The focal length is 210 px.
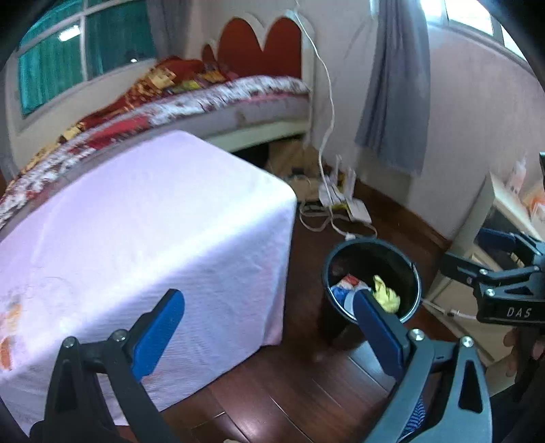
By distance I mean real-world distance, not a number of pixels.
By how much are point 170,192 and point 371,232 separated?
0.810 m

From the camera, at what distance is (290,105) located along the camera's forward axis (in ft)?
2.866

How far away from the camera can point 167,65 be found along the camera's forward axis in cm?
108.6

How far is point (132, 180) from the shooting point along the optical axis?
1.188 feet

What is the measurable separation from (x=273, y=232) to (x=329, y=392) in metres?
0.479

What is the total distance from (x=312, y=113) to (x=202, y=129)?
64.4 cm

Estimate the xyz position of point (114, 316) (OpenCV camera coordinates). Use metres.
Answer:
(-0.174, 0.096, 0.179)

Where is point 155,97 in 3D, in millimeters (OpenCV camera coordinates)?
(-780, -947, 1091)

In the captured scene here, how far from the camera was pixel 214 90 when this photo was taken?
2.291 feet

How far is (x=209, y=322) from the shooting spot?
29.4cm

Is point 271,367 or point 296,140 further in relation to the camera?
point 296,140

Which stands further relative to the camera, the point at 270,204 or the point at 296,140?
the point at 296,140

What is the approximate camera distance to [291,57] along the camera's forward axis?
32.51 inches

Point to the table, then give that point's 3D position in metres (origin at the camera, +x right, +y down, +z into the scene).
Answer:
(136, 245), at (-0.167, 0.017, 0.229)

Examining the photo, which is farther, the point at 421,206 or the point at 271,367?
the point at 421,206

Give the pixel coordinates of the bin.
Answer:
[371, 279]

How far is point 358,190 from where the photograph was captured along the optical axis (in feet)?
3.318

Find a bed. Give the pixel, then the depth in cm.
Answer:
(191, 99), 64.7 cm

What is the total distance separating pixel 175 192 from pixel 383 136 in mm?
716

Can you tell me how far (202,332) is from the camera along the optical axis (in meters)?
0.297
